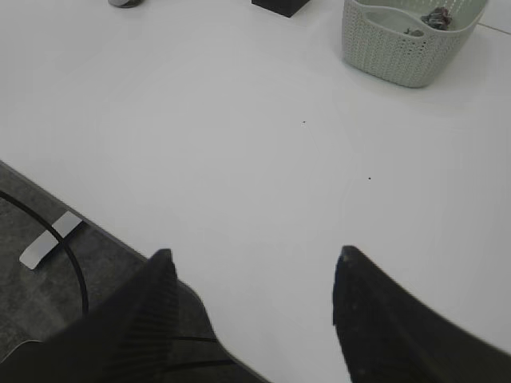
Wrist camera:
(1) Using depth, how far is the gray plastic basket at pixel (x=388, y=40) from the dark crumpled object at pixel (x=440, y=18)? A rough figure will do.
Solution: 6 inches
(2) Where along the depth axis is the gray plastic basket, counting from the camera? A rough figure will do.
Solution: 18 inches
